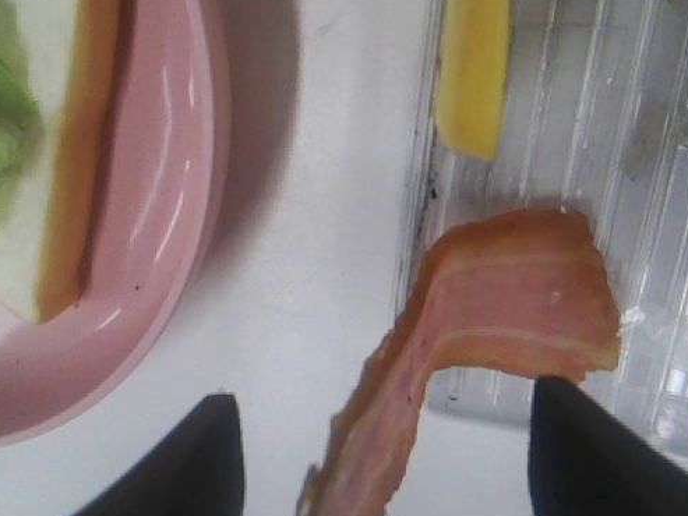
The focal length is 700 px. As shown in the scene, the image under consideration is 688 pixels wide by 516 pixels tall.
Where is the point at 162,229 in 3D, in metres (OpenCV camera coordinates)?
(-0.050, -0.008, 0.197)

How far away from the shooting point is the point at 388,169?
0.187 metres

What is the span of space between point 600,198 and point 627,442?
0.096 metres

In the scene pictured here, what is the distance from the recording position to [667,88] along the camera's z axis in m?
0.165

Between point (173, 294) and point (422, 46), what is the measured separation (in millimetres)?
88

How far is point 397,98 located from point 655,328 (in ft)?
0.301

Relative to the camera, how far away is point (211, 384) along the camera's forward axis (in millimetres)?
218

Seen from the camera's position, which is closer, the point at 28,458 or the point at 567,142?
the point at 567,142

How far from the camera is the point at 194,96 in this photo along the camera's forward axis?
180 mm

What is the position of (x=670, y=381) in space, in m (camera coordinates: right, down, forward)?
(0.089, 0.033, 0.187)

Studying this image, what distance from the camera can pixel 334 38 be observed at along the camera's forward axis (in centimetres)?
17.9

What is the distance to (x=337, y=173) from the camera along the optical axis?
19.0 cm

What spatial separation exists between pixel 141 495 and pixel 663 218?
5.63 inches

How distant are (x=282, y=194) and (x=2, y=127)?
0.070 meters

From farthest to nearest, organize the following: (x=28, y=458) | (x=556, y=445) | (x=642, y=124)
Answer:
1. (x=28, y=458)
2. (x=642, y=124)
3. (x=556, y=445)

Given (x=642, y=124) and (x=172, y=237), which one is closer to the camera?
(x=642, y=124)

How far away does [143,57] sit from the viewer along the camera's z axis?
18.4 centimetres

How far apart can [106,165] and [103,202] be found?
1.1 centimetres

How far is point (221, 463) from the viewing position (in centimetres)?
10.6

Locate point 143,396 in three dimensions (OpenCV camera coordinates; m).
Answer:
(-0.063, 0.044, 0.225)

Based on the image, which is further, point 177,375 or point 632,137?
point 177,375

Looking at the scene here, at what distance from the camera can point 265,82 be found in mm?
186

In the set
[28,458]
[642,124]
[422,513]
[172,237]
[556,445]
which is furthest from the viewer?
[28,458]
